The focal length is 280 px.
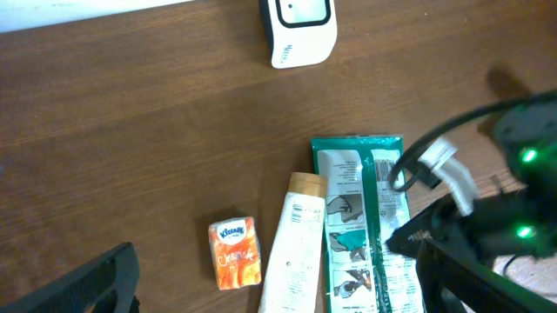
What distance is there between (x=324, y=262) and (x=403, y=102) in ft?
0.91

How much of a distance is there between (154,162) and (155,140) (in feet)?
0.09

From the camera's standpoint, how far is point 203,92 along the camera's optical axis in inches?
15.29

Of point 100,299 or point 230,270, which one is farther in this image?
point 230,270

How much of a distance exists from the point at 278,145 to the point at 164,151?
0.496 feet

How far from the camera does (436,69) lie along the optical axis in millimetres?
474

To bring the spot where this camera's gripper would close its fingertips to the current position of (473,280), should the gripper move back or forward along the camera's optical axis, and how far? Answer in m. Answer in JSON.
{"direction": "back", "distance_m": 0.025}

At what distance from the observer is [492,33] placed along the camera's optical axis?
516 mm

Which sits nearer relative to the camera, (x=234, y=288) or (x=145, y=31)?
(x=234, y=288)

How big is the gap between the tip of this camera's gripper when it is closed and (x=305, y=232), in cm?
24.9

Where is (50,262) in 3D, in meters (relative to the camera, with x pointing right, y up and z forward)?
(-0.258, -0.118, 0.315)

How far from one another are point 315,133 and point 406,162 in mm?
139

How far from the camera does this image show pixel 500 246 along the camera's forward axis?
0.846 ft

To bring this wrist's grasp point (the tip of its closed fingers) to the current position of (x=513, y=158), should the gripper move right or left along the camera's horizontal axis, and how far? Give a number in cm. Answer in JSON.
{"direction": "right", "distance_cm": 18.6}

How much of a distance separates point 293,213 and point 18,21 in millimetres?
415

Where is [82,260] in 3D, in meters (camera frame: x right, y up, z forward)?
(-0.227, -0.119, 0.321)

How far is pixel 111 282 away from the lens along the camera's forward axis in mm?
80

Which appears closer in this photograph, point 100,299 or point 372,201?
point 100,299

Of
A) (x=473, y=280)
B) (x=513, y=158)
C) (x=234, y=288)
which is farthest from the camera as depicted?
(x=234, y=288)

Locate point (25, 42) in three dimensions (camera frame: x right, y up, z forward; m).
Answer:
(-0.323, 0.147, 0.357)

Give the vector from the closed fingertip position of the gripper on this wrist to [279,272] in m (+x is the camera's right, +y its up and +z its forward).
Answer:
(0.001, -0.104, 0.241)

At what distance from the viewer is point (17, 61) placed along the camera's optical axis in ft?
1.15

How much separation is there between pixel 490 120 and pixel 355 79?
9.78 inches

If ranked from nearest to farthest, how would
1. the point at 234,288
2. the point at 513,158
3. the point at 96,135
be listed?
1. the point at 513,158
2. the point at 234,288
3. the point at 96,135

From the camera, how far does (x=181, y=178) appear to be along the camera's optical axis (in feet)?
1.18

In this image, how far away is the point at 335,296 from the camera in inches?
14.00

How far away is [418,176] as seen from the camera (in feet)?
0.98
